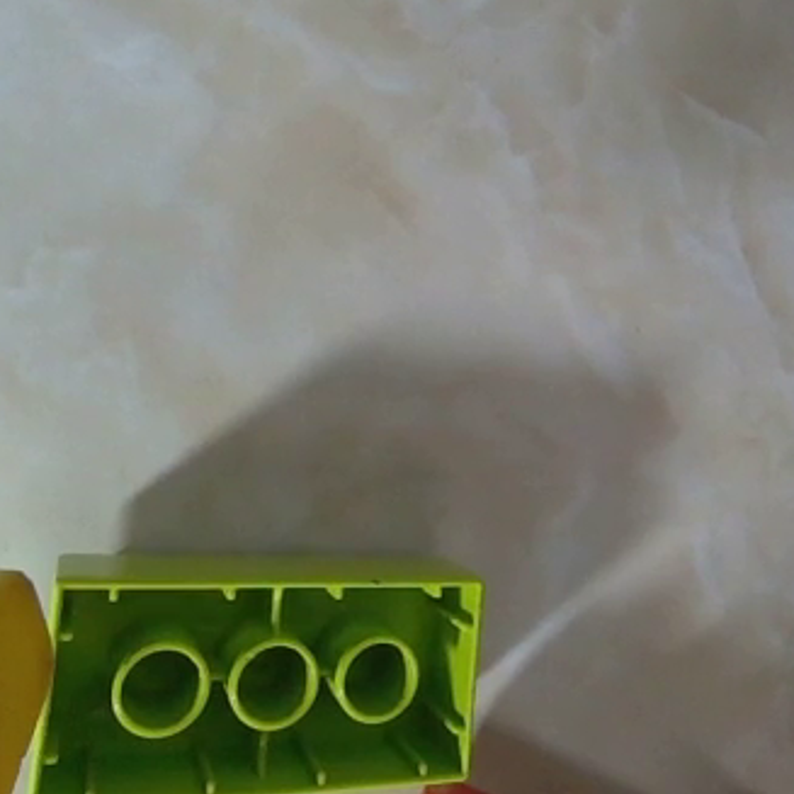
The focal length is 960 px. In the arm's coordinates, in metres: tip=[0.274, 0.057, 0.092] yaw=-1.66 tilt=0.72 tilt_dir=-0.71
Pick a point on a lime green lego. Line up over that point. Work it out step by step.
Lime green lego: pixel (214, 676)
Spot straight below the gripper: (308, 519)
Offset right in the image ≈ -0.018 m
Offset up in the image ≈ -0.019 m
Image right, in the arm's axes = (cos(yaw), sin(yaw)) = (cos(-1.66), sin(-1.66)) = (-0.089, -0.996)
Image up, in the arm's axes = (-sin(yaw), cos(yaw)) = (0.996, -0.089)
Move = offset right · image right + offset up · image up = -0.018 · (-0.089, -0.996) + (-0.019) · (0.996, -0.089) = (-0.017, 0.020) m
New position = tip + move = (0.274, 0.057) + (-0.017, 0.020) = (0.257, 0.077) m
Distance to move = √((-0.017)² + 0.020²) = 0.026 m
Lined up already (within 0.02 m)? 0.026 ≥ 0.02, so no
